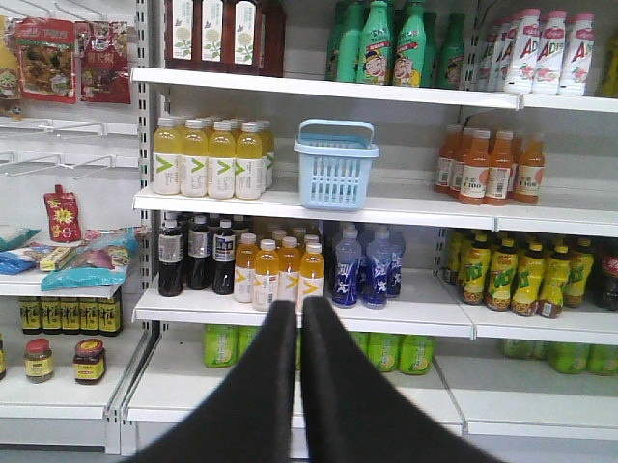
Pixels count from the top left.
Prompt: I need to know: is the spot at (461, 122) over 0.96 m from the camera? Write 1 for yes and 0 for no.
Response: 1

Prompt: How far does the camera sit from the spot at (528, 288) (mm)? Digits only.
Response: 1287

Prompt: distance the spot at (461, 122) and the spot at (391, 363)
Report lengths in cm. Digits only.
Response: 75.8

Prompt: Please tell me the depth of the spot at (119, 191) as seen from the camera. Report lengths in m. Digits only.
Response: 1.475

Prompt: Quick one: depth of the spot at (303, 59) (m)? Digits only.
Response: 1.372

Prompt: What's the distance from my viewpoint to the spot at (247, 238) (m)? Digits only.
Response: 1.249

